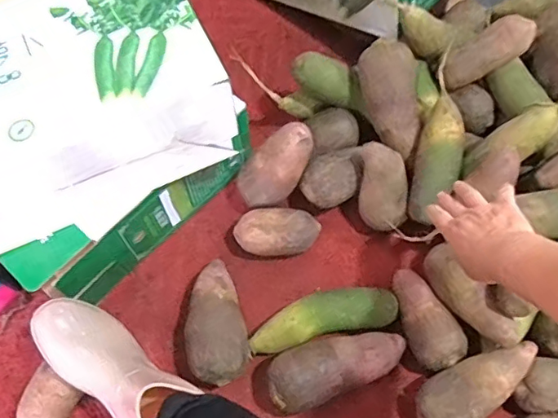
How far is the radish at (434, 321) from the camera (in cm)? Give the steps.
Edge pixels: (395, 272), (452, 366)
Physical span ≈ 14.4 cm
Apparent span = √((452 - 395)² + (366 - 272)²) = 110 px
Focal length ≈ 530 px
Depth = focal length × physical span / apparent span = 530 × 14.4 / 110 = 69.4 cm
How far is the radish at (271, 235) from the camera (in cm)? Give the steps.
Edge pixels: (232, 231), (321, 230)
Physical span ≈ 12.5 cm
Apparent span = √((321 - 232)² + (231 - 230)²) = 89 px
Depth = focal length × physical span / apparent span = 530 × 12.5 / 89 = 74.4 cm
